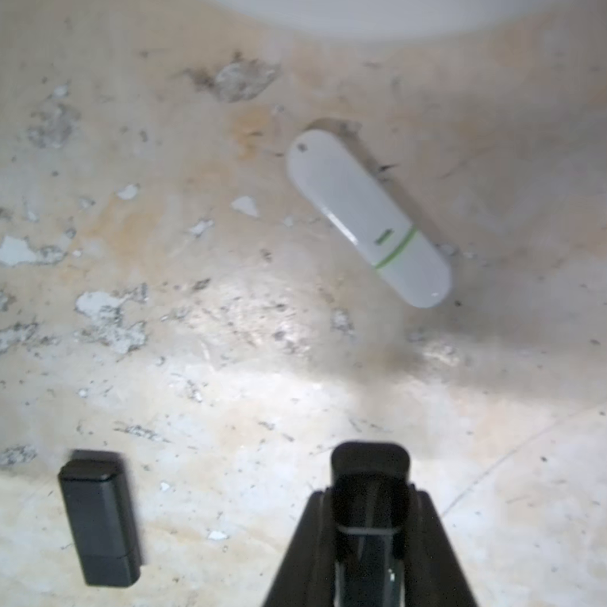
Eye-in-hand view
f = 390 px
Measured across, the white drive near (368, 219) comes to 0.017 meters.
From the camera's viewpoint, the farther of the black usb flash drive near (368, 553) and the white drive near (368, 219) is the white drive.
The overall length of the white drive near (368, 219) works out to 0.063 meters.
